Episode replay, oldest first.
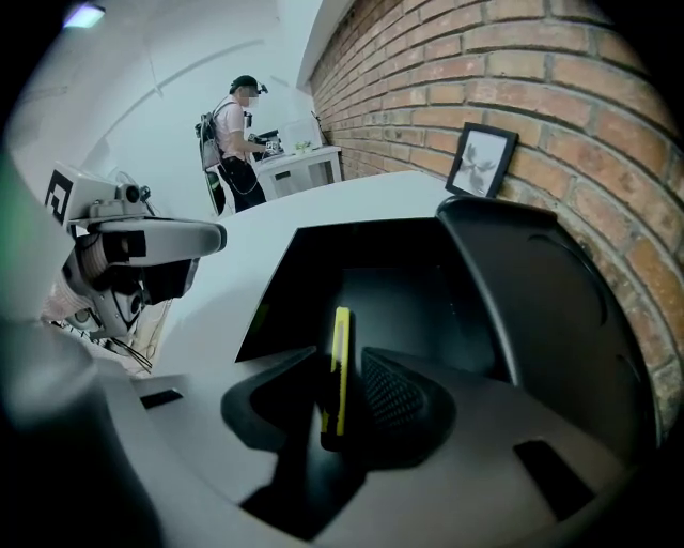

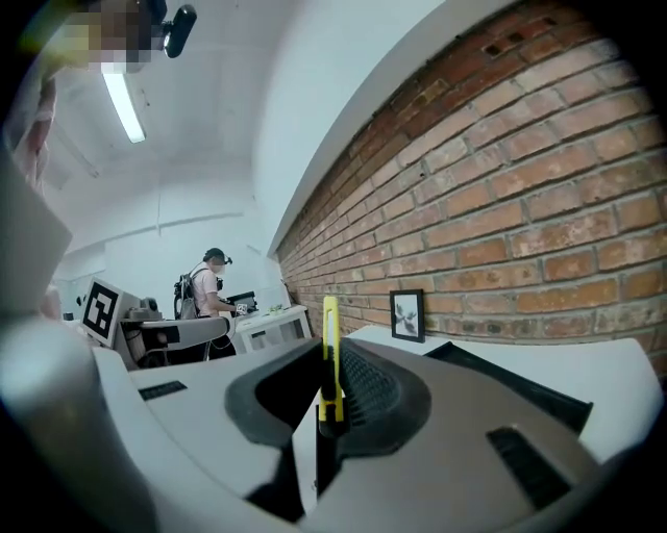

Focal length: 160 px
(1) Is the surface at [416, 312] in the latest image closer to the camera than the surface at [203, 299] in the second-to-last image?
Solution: No
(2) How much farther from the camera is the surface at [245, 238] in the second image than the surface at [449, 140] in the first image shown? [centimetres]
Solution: 172.1 centimeters
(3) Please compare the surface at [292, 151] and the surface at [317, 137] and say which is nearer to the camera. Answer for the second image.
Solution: The surface at [317, 137]
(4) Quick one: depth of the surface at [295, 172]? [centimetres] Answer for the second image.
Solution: 66.8 centimeters
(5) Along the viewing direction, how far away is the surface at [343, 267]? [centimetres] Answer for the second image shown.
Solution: 73.4 centimeters
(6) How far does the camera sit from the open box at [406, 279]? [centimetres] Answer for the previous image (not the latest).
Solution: 15.1 centimeters
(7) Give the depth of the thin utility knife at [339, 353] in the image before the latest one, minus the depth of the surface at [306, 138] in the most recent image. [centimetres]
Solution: -40.2 centimeters
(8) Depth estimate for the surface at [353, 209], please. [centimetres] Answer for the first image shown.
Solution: 28.3 centimeters
